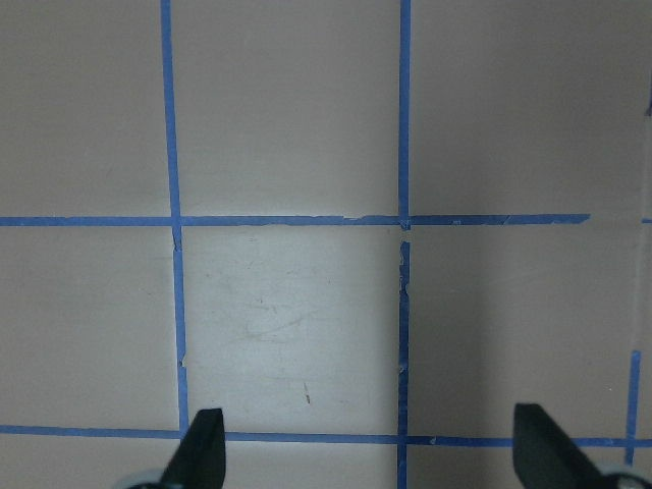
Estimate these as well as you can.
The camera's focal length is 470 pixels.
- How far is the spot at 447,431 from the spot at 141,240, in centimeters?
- 39 centimeters
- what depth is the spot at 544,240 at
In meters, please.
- 0.48 meters
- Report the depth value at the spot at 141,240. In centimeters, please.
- 51 centimeters
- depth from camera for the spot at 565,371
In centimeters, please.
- 50 centimeters
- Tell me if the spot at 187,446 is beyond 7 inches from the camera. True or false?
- false
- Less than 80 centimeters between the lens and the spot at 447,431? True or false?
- true
